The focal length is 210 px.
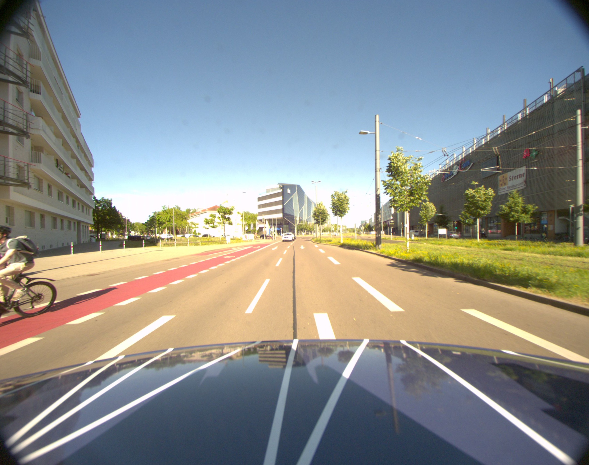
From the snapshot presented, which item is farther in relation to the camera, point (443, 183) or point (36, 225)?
point (443, 183)

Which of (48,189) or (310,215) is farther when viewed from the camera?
(310,215)

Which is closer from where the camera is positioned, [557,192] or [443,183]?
[557,192]

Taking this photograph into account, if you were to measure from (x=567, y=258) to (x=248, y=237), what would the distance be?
35088 millimetres

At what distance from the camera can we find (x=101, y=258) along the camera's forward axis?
1500cm

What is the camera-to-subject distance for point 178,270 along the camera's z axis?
10386 millimetres

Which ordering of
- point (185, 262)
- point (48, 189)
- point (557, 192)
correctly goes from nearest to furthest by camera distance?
point (185, 262), point (48, 189), point (557, 192)

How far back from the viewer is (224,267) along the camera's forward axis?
35.0ft

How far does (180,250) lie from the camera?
21.3 metres

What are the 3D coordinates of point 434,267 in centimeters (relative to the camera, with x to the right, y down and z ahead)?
(550, 137, 812)

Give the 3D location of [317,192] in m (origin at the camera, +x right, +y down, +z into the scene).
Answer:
(4.90, -8.41, 44.31)

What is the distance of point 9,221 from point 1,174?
398 cm

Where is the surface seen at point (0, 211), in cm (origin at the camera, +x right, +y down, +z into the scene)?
(-1885, -133, 1354)

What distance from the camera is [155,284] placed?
24.8 ft

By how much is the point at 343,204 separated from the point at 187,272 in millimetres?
17379

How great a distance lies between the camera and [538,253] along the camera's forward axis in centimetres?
1345

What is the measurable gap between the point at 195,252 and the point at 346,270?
15648 mm

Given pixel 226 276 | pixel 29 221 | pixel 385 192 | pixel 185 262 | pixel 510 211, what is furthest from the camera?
pixel 510 211

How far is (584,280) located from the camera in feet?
20.4

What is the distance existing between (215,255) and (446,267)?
15.4 m

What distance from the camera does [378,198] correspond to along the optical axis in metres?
14.6

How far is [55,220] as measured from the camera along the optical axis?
24062 mm

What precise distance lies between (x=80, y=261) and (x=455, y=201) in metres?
79.7
